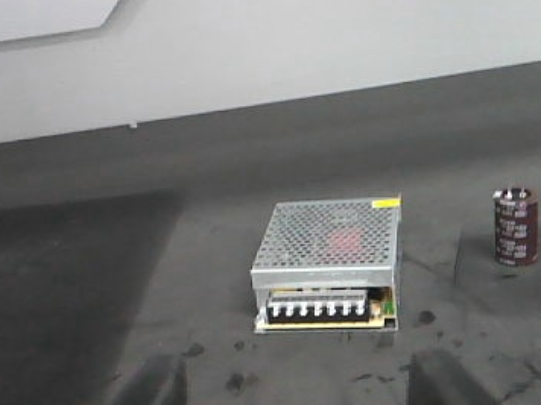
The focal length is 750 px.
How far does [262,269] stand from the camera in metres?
0.51

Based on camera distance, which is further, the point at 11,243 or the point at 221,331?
the point at 11,243

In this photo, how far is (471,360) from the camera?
1.474ft

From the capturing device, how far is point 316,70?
977 mm

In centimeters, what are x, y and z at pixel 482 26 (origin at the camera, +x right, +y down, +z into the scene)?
(27.2, -22.6, 96.3)

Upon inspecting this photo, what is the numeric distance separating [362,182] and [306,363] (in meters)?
0.28

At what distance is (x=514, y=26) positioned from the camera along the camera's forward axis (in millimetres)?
966

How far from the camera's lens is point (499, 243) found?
541 mm

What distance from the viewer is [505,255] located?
0.54 metres

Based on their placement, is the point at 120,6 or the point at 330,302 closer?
the point at 330,302

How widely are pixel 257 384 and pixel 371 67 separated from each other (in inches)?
24.02

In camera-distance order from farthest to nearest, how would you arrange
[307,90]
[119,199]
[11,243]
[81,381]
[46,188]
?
[307,90] → [46,188] → [119,199] → [11,243] → [81,381]

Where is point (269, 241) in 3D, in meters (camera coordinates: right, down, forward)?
(-0.001, 0.029, 0.541)

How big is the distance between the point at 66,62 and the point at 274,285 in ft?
1.85

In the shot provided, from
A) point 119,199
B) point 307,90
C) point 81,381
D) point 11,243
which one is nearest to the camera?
point 81,381

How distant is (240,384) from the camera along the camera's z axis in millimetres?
462

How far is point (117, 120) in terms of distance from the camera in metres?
0.99

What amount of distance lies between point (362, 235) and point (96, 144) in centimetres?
49.5

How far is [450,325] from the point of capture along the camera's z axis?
1.587ft

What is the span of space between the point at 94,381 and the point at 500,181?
1.280 ft

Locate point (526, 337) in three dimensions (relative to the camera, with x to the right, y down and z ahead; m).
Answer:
(0.159, 0.084, 0.461)

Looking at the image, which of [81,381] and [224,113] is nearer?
[81,381]

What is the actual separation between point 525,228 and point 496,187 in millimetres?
143
